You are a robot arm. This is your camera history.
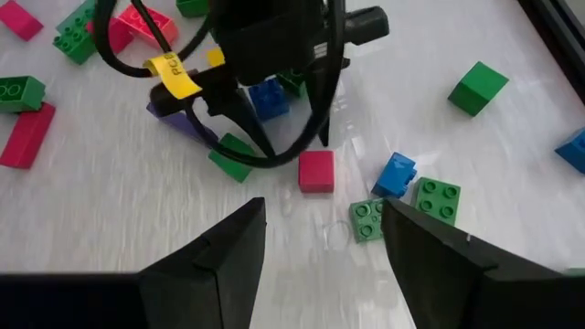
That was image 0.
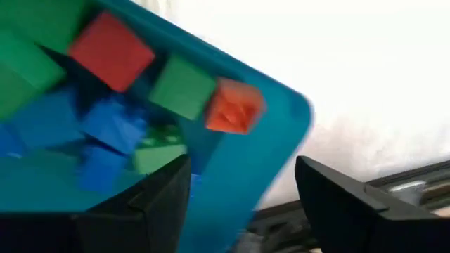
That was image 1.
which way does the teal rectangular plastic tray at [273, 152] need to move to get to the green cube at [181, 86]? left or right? left
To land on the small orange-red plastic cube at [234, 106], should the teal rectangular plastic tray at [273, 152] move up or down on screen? up
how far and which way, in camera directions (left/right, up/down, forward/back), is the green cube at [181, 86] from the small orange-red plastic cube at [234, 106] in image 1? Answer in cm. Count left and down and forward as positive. [+3.1, -1.0, -1.7]
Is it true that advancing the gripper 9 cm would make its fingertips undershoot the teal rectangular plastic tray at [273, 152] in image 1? No
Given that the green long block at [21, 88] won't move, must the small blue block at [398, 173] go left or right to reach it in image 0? left
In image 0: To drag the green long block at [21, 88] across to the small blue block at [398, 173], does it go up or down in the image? down
